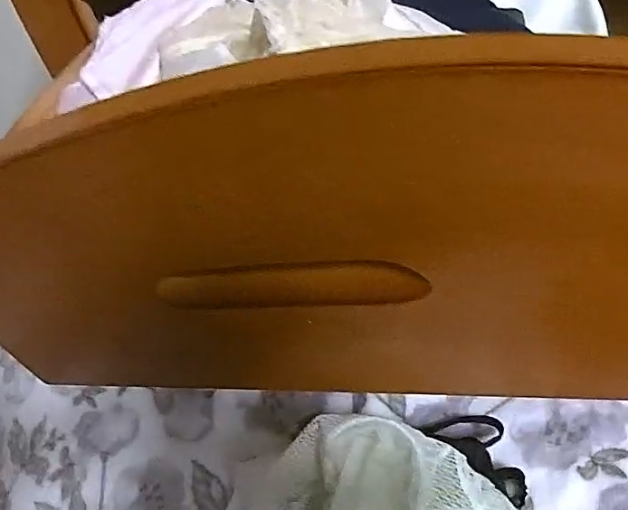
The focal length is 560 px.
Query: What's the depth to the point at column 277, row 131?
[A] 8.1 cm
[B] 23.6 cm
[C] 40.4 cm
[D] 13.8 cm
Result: D
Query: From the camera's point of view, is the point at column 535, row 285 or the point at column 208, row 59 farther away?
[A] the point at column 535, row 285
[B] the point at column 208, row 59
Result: B
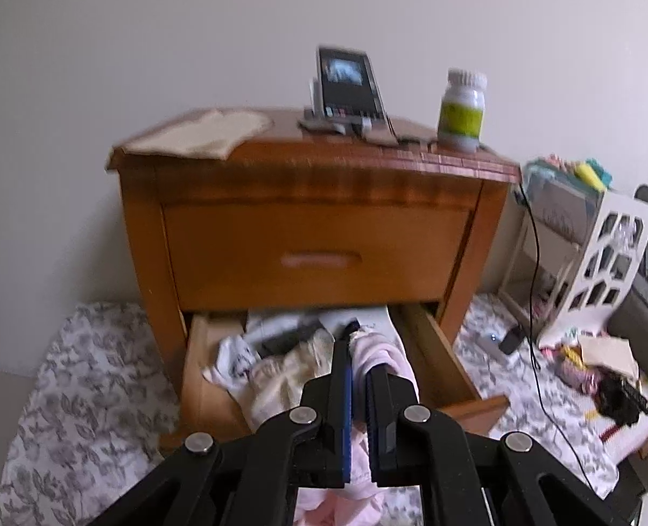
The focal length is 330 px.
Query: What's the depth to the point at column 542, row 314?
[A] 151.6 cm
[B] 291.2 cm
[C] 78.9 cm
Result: C
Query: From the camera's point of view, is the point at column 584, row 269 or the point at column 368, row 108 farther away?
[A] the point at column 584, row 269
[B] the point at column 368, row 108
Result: A
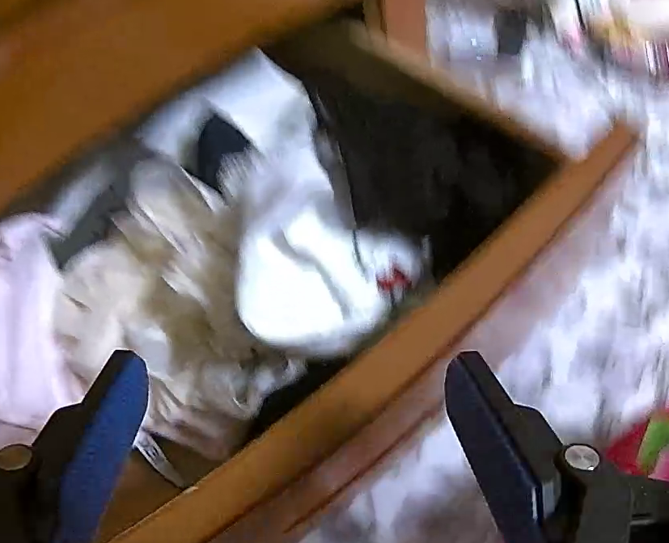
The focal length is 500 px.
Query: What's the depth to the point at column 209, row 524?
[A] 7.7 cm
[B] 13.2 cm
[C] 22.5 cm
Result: B
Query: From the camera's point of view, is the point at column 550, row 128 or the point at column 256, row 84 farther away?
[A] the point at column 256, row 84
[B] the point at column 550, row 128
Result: B
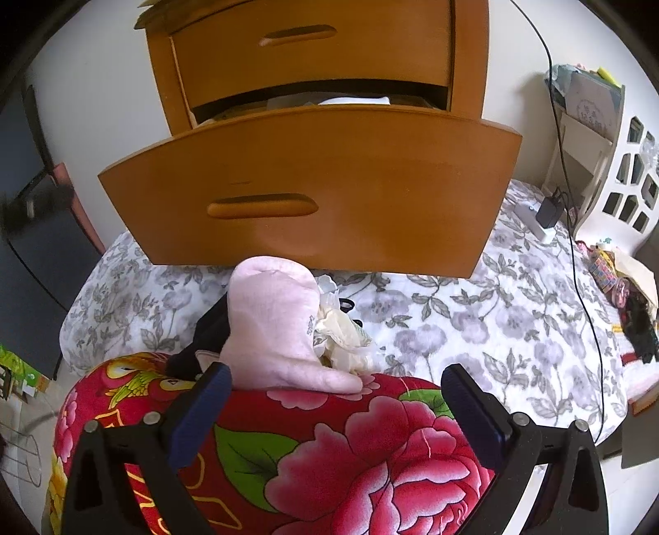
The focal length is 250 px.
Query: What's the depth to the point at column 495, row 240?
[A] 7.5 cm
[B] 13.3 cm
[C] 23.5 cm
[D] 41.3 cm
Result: D
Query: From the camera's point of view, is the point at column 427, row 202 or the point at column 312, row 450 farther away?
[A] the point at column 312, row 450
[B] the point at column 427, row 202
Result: B
